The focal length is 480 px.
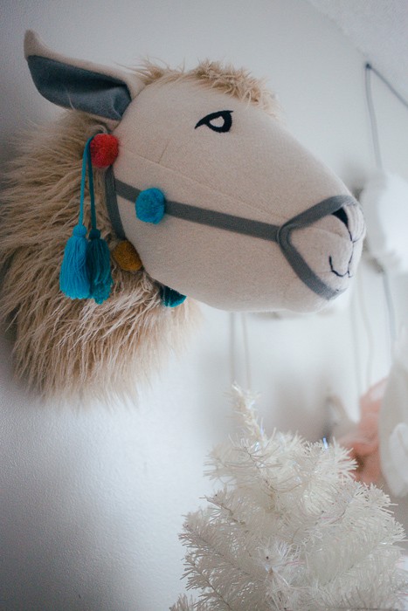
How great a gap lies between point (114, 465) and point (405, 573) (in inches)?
16.9

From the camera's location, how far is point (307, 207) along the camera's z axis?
458mm

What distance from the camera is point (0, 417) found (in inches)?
24.1

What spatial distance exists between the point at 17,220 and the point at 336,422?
0.84 m

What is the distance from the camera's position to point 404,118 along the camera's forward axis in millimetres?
1611

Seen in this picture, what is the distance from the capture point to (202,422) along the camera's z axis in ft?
2.91

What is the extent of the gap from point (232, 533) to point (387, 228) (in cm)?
94

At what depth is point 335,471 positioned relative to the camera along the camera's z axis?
1.80ft

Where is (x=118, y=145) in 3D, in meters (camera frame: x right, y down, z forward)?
(-0.10, -0.18, 0.55)

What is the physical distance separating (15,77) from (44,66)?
0.58 feet

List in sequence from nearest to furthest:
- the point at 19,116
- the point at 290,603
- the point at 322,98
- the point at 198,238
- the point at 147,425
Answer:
1. the point at 290,603
2. the point at 198,238
3. the point at 19,116
4. the point at 147,425
5. the point at 322,98

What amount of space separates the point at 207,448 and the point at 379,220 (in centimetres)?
72

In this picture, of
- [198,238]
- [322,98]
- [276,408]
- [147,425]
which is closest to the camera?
[198,238]

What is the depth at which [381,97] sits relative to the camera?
58.6 inches

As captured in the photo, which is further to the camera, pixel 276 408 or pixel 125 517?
pixel 276 408

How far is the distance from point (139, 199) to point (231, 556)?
0.38 metres

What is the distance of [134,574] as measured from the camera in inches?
28.8

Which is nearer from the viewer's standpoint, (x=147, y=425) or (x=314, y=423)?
(x=147, y=425)

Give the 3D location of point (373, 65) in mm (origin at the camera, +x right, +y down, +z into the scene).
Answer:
(512, -724, 1459)

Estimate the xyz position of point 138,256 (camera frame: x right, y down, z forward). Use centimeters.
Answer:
(-8, -6, 58)

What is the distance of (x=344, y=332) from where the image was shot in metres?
1.25

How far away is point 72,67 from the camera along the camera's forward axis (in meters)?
0.53

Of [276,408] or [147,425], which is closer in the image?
[147,425]
